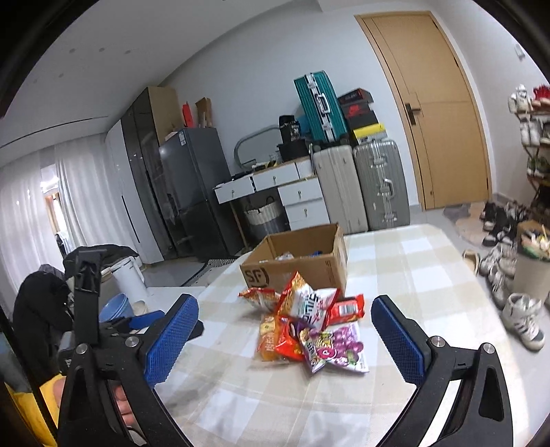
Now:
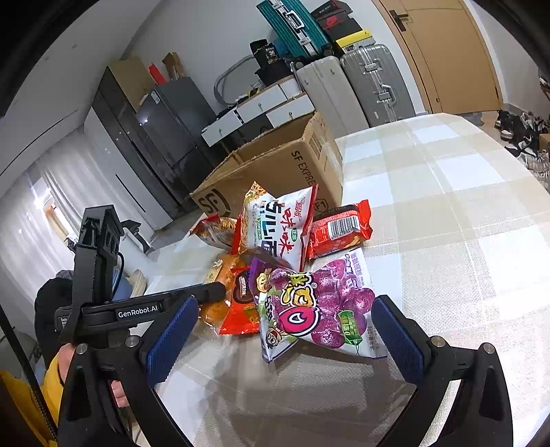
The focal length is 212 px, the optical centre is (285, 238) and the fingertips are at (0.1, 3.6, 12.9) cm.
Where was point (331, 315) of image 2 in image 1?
[342, 352]
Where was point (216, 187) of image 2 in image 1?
[264, 267]
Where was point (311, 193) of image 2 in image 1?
[335, 292]
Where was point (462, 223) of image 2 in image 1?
[416, 312]
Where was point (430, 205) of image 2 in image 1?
[399, 300]
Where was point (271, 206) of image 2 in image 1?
[312, 297]
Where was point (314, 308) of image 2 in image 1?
[333, 348]
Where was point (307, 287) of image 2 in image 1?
[329, 339]
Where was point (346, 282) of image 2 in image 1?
[348, 338]
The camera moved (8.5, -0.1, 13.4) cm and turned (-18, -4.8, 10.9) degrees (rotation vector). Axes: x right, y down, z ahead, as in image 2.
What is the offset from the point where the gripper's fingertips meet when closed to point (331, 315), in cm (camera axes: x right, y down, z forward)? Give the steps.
Same point in image 1: (342, 352)
Lens distortion: too large to triangulate
Estimated depth ~ 12.1 cm
Right of the camera ~ 2.9 cm
Down from the camera ~ 4.7 cm
Offset = (right, down, depth) - fingertips = (2.9, 4.7, 12.1) - (0.1, 3.6, 12.9) = (2.8, 1.1, -0.8) cm
Is that point where the fingertips would close? maybe
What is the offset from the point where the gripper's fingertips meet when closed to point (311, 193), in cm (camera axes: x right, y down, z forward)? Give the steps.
Same point in image 1: (335, 292)
Lens distortion: too large to triangulate
Estimated depth ~ 16.2 cm
Right of the camera = (x - centre x) * depth / focal length = (311 - 285) * 16.2 / 212 = 2.0 cm
Down from the camera = (y - centre y) * depth / focal length = (193 - 238) * 16.2 / 212 = -3.4 cm
Offset = (right, down, depth) - fingertips = (2.0, -3.4, 16.2) - (0.1, 3.6, 12.9) = (1.9, -7.0, 3.3) cm
Is that point where the fingertips would close? no
